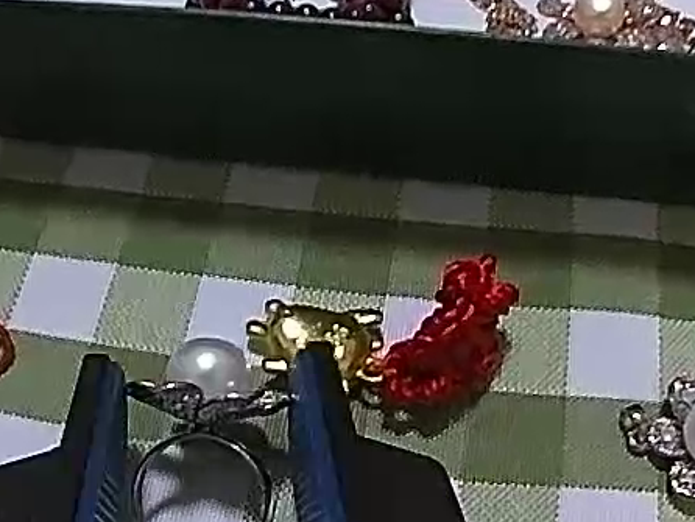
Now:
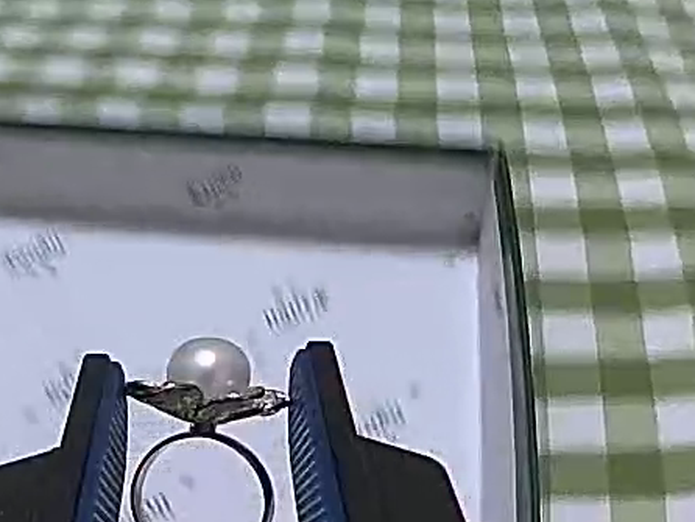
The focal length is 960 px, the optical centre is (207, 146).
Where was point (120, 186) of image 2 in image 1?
out of view
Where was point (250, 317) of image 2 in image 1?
out of view
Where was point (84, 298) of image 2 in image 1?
out of view
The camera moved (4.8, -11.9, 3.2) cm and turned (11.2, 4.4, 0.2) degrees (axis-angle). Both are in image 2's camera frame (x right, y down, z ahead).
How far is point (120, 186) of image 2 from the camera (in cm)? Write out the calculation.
In image 1: out of view, so can't triangulate
Depth by eye ≈ 26.8 cm
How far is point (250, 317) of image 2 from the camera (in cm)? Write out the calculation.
In image 1: out of view, so can't triangulate
Depth by eye ≈ 24.6 cm
